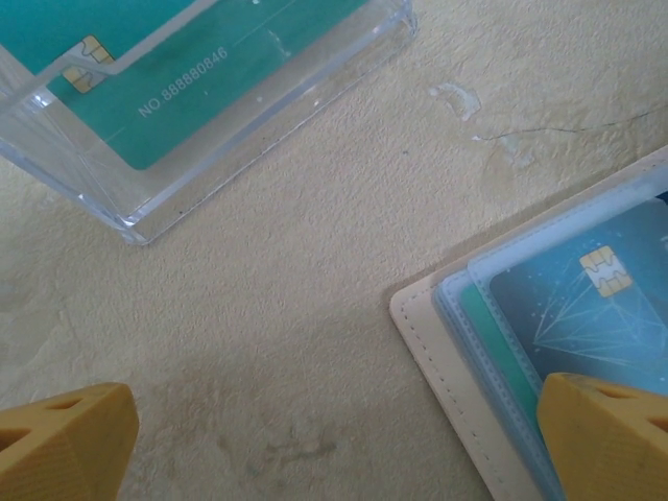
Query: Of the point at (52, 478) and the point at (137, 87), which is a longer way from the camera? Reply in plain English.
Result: My answer is the point at (137, 87).
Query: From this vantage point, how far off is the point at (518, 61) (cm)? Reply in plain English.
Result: Estimated at 12.0 centimetres.
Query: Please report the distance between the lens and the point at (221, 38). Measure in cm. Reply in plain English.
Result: Roughly 10.1 centimetres from the viewpoint.
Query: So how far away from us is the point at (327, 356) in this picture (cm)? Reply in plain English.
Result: I'd estimate 11.0 centimetres.
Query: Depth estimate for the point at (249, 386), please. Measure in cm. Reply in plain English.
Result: Close to 11.0 centimetres.
